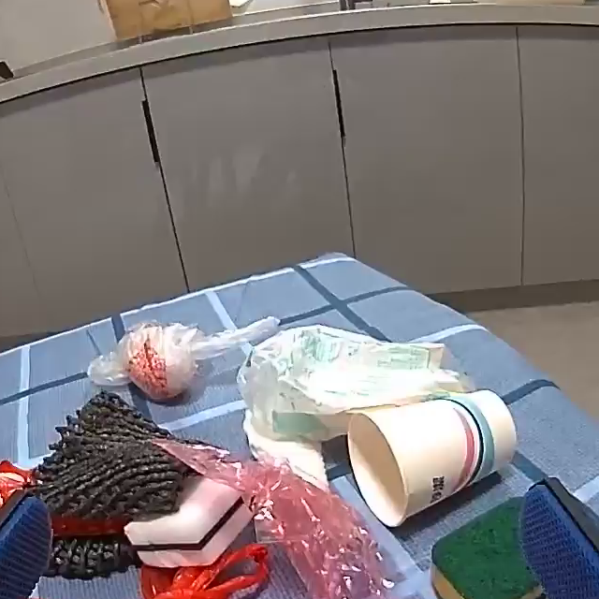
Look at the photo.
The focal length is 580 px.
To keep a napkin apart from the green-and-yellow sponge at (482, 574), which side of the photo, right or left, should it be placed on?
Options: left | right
left
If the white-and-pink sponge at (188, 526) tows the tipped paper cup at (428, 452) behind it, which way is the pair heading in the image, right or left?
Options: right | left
left
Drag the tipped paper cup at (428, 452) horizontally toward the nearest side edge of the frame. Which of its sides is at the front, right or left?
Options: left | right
right
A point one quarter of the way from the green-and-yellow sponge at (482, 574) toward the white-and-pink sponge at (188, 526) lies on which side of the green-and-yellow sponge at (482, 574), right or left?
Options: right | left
left
